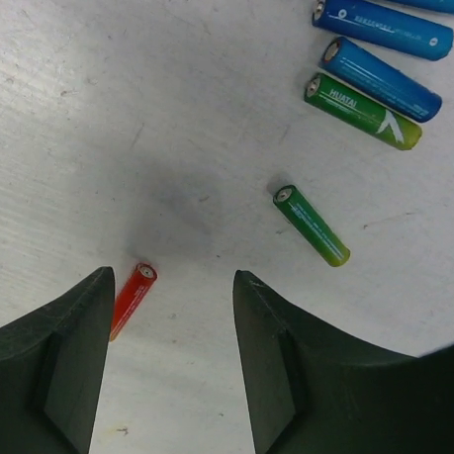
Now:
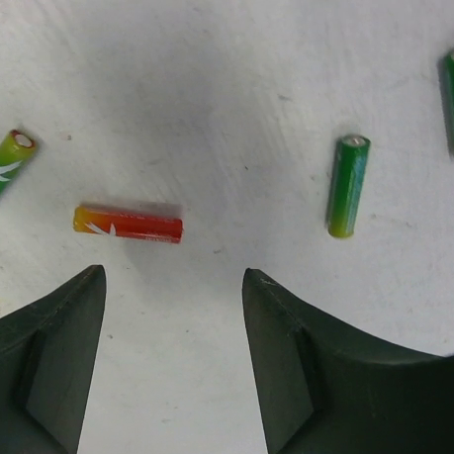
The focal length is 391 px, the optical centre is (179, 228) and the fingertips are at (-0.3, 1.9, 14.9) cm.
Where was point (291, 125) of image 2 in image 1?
[226, 210]
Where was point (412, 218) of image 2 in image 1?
[407, 206]
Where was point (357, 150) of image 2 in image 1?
[289, 201]
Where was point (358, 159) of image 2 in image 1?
[296, 206]
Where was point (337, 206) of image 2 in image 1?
[314, 244]
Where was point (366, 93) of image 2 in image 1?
[264, 156]
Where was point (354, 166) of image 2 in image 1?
[297, 213]
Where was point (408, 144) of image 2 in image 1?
[340, 162]
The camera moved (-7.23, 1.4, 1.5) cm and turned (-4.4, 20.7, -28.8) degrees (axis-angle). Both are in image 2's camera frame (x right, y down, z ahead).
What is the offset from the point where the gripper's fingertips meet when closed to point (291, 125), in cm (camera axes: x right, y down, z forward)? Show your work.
In image 1: (226, 210)
Lens distortion: small
Corrected for the turn = (226, 210) rotated by (4.4, -20.7, 28.8) degrees = (99, 170)
Shift in x = 99 - 291 = -192 px
Pixels from centre = 99 - 179 = -80 px
Depth = (focal length · move right - pixels from centre · move ahead) / shift = (391 · (-7.23) - (-80) · 1.5) / (-192) = (-2826.93 - (-120)) / (-192) = -2706.93 / (-192) = 14.1 cm
Right of the camera = (x - centre x) · depth / focal length = (291 - 179) · 14.1 / 391 = 4.0 cm
Down from the camera = (y - centre y) · depth / focal length = (125 - 228) · 14.1 / 391 = -3.7 cm
From the fingertips = (right, down, depth) - fingertips = (4.0, -3.7, 14.1) - (-0.3, 1.9, 14.9) = (4.3, -5.6, -0.8) cm
Is that point where the fingertips would close? no
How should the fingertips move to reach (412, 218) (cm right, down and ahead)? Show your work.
In image 1: (407, 206)
Lens distortion: small
Corrected for the turn = (407, 206) rotated by (4.4, -20.7, 28.8) degrees = (241, 248)
Shift in x = 241 - 412 = -171 px
Pixels from centre = 241 - 179 = 62 px
Depth = (focal length · move right - pixels from centre · move ahead) / shift = (391 · (-7.23) - 62 · 1.5) / (-171) = (-2826.93 - 93) / (-171) = -2919.93 / (-171) = 17.1 cm
Right of the camera = (x - centre x) · depth / focal length = (412 - 179) · 17.1 / 391 = 10.2 cm
Down from the camera = (y - centre y) · depth / focal length = (218 - 228) · 17.1 / 391 = -0.4 cm
From the fingertips = (right, down, depth) - fingertips = (10.2, -0.4, 17.1) - (-0.3, 1.9, 14.9) = (10.5, -2.3, 2.2) cm
Is that point where the fingertips would close? no
